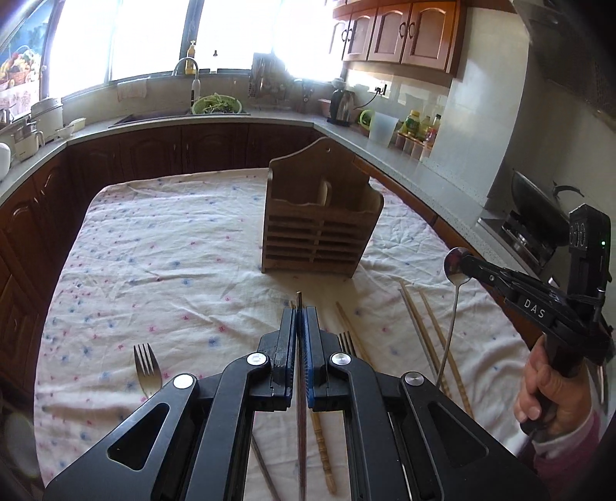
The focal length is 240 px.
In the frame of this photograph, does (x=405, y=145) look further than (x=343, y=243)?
Yes

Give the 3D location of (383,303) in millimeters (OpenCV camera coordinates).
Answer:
(129, 75, 331)

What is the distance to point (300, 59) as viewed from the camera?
57.13 inches

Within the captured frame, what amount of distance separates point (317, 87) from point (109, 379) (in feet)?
6.24

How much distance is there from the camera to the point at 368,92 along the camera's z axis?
1.46 meters

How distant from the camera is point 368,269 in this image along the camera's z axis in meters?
0.38

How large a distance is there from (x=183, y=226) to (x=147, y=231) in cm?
6.9

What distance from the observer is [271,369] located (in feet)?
0.26

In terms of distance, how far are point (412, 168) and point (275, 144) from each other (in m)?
0.75

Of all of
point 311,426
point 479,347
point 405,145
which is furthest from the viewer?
point 405,145

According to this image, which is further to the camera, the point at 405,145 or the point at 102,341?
the point at 405,145

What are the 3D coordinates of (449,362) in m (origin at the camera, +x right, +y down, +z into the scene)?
(0.216, 0.154, 0.258)

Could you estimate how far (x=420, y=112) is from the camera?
1.08m

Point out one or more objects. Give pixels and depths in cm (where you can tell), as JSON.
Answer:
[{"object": "holder", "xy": [320, 231], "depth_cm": 30.2}, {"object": "fork", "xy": [147, 370], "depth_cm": 19.4}, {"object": "spoon", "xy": [454, 266], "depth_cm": 19.5}, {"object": "thin metal chopstick", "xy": [300, 405]}]

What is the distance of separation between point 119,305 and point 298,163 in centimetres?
30.6

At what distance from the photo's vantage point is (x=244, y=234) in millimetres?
400

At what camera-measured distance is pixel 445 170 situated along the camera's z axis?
821 millimetres

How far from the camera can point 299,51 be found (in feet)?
4.61
